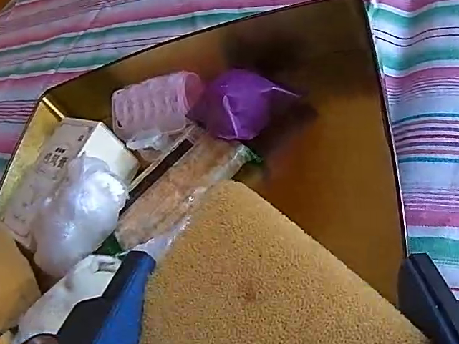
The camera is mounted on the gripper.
1. If the arm on the image's left takes whichever of the two is further left, which does it take, the yellow sponge at (278,328) or the pink roller at (156,99)?
Options: the yellow sponge | the pink roller
the pink roller
2. With a barrier placed midway between the pink roller at (156,99) and the purple wad at (242,99), which side of it in the image, right or left, would the arm reach to grab the purple wad at (242,99)?
Options: right | left
right
3. For someone facing the lens head-on, which arm, right or left, would have to reach across their body to touch the white box at (63,156)?
Options: left | right
left
4. Rejecting the object shown lower in the frame, which of the yellow sponge at (278,328) or the pink roller at (156,99) would be chosen?
Options: the yellow sponge | the pink roller
the pink roller
5. Suppose a depth sensor's output is colored so far things are bright and near things are dark. Which of the pink roller at (156,99) or the yellow sponge at (278,328) shows up brighter?
Options: the pink roller | the yellow sponge
the pink roller
6. If depth keying removed only the more distant of the purple wad at (242,99) and the yellow sponge at (278,328), would the yellow sponge at (278,328) disappear from the picture?
Options: no | yes
no
